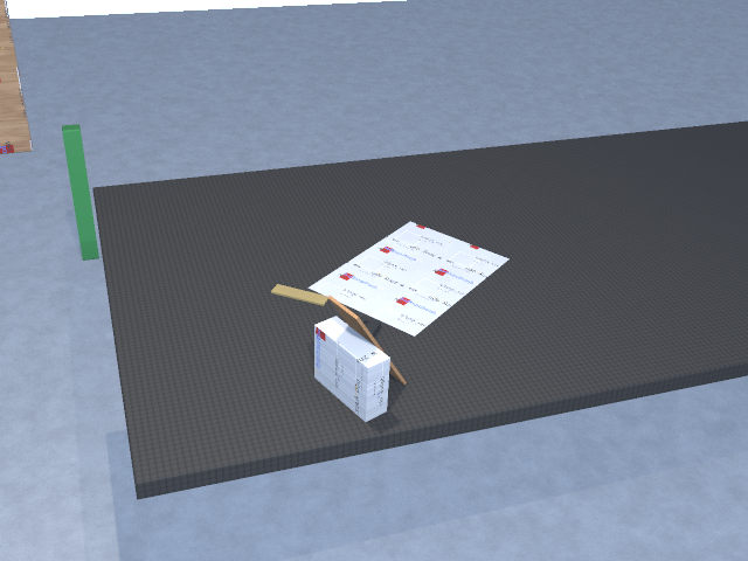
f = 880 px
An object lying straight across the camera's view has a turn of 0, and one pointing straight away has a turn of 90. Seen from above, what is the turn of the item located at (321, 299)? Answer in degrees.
Approximately 20 degrees
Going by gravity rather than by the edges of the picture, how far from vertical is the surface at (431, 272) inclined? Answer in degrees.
Approximately 90 degrees
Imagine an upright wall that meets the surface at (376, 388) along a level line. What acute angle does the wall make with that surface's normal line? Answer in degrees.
Approximately 90 degrees
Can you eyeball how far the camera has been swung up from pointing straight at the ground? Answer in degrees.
Approximately 58 degrees
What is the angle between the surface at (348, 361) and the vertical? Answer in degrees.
Approximately 1 degree
